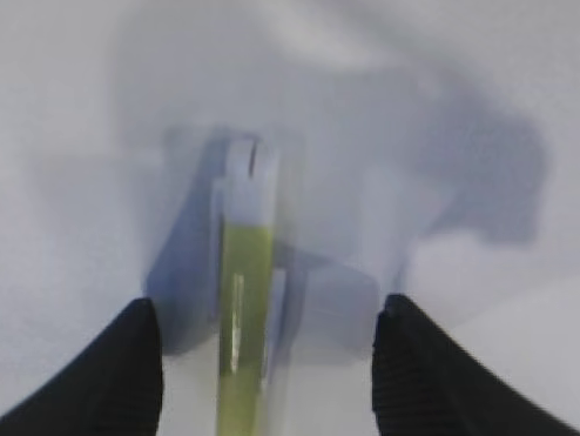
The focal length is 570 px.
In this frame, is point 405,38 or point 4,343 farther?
point 4,343

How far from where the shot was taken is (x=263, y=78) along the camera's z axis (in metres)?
0.104

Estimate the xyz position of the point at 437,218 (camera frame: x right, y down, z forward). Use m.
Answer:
(0.029, 0.000, 0.116)

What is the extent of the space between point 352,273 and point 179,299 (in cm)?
3.7

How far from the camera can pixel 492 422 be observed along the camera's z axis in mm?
76

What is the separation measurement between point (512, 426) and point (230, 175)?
5.8cm

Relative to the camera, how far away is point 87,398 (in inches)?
3.16

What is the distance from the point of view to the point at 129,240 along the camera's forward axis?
11.6cm

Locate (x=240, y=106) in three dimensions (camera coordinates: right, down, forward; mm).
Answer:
(-9, -21, 106)

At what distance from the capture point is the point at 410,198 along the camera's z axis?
114 millimetres

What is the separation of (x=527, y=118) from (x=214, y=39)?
0.059 m

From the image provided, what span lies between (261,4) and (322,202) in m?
0.039

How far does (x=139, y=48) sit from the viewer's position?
3.96 inches

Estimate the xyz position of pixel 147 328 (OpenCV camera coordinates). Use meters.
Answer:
(-0.025, 0.020, 0.103)

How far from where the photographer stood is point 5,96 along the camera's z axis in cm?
10.3

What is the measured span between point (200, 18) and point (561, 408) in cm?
11.6

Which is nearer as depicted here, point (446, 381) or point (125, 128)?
point (446, 381)

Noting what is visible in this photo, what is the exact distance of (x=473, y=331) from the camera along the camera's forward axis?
0.127 m

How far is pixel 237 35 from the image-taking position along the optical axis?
0.329 feet

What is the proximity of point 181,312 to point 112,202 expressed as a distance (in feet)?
0.092

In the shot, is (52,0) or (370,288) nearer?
(52,0)
